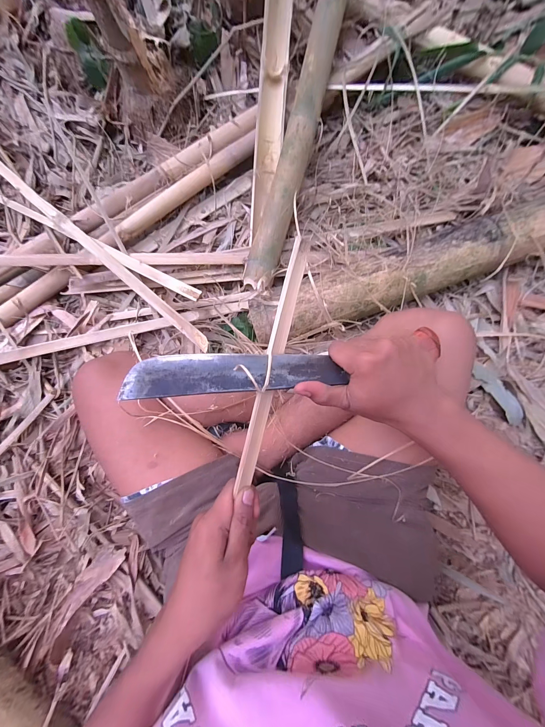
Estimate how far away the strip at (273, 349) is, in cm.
28.4
